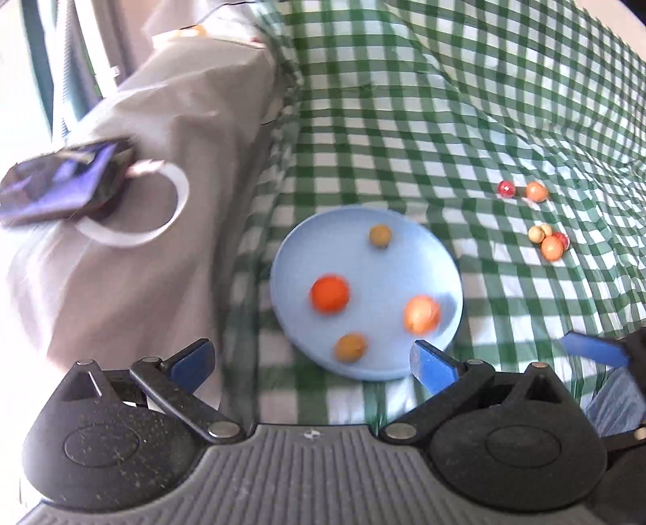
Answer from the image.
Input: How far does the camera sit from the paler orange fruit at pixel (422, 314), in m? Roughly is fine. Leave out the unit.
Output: 0.26
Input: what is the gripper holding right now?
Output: it isn't holding anything, its jaws are open and empty.
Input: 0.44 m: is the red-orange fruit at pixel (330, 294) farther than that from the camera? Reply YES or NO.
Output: NO
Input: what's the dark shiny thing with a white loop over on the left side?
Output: looks like a phone with a wrist strap
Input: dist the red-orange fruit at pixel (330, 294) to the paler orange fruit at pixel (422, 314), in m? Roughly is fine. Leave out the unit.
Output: 0.09
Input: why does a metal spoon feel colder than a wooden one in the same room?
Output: metal conducts heat away from your hand faster than wood does.
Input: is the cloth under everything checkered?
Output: yes, it has a green and white checkered pattern.
